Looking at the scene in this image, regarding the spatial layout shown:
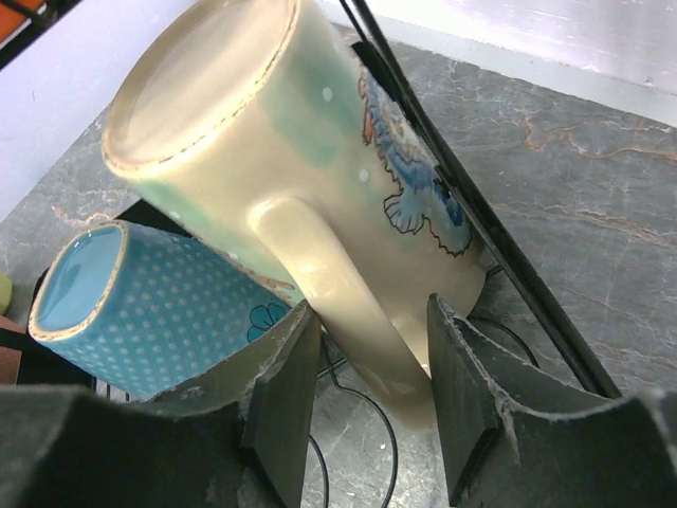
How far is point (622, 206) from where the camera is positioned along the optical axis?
0.698 feet

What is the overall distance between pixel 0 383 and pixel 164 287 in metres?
0.278

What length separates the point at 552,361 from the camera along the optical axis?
19.9cm

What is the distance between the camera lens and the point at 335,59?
0.124 m

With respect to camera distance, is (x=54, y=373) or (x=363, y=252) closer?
(x=363, y=252)

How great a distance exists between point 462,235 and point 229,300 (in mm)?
98

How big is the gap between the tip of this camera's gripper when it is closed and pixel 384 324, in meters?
0.022

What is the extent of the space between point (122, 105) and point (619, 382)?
212 millimetres

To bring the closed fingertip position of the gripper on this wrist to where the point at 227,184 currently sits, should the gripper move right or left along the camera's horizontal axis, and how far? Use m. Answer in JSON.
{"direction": "left", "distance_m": 0.039}

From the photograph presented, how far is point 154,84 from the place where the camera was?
141mm

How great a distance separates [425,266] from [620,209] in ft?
0.402

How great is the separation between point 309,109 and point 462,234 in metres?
0.085

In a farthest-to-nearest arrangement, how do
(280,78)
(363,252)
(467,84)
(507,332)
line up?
(467,84)
(507,332)
(363,252)
(280,78)

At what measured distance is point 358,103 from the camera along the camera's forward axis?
5.09 inches

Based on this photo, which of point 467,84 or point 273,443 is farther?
point 467,84

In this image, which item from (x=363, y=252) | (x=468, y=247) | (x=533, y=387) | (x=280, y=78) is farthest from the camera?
(x=468, y=247)

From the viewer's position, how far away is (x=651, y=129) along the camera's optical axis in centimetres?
22.2

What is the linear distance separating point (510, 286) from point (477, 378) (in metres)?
0.158

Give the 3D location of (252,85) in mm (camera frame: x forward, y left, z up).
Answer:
(110, 20, 40)

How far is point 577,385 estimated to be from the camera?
18.9cm

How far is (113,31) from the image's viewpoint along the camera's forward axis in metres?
0.641

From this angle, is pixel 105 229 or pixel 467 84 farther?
pixel 467 84

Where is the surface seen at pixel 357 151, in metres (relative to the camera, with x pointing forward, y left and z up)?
(0.130, -0.006, 0.029)

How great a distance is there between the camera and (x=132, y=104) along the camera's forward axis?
14.1 cm

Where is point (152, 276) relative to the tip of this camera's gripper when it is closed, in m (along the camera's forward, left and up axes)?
(0.024, 0.079, 0.009)

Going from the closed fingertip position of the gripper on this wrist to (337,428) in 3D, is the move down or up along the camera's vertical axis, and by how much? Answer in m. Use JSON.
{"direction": "down", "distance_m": 0.074}

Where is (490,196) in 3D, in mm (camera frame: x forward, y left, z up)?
(255, -87, 33)
